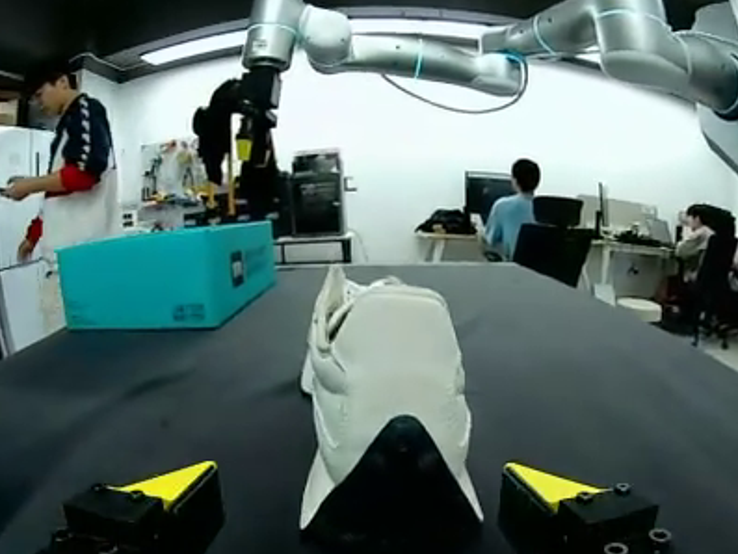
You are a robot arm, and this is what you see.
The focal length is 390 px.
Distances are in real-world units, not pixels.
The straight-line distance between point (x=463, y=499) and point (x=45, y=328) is 346.2 cm.
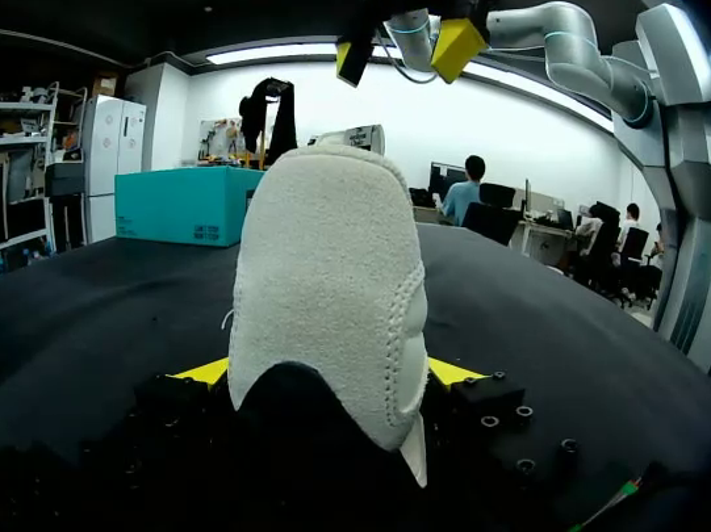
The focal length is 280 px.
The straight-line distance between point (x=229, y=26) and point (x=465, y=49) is 381.4 cm.
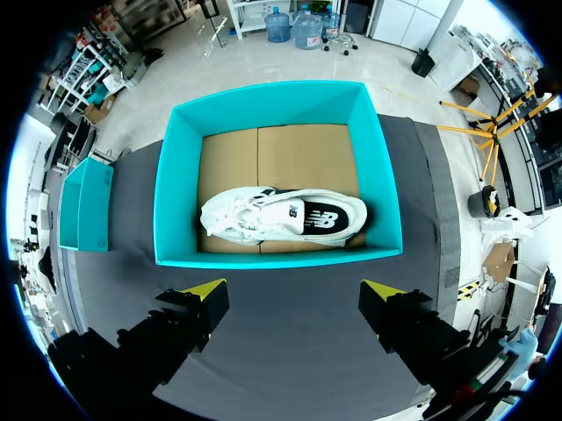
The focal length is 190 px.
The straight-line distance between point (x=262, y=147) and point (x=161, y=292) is 44.3 cm.
